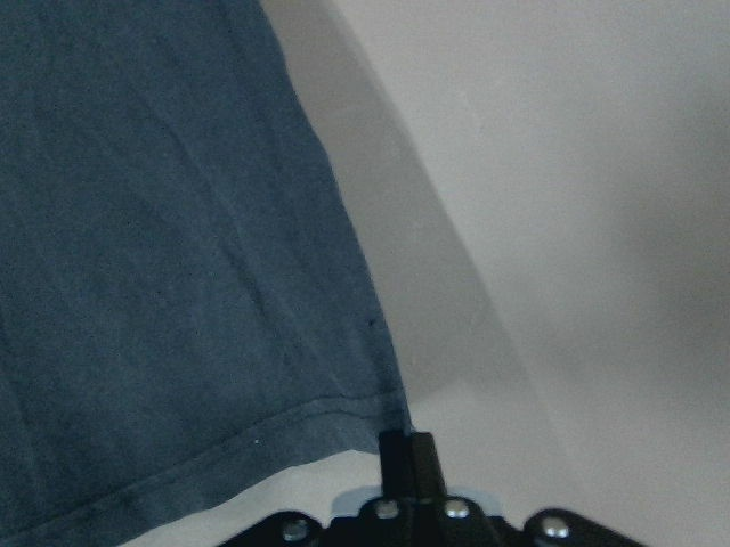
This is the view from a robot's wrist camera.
Does the spot at column 27, row 491 fall at a range of less than 25 cm from the camera?
yes
Need depth of the spot at column 350, row 486 from the camera.
around 18.4 cm
Estimate the distance between the camera and the spot at column 180, row 96.
around 18.0 cm
Depth of the spot at column 302, row 410 from the viewer?
around 17.7 cm
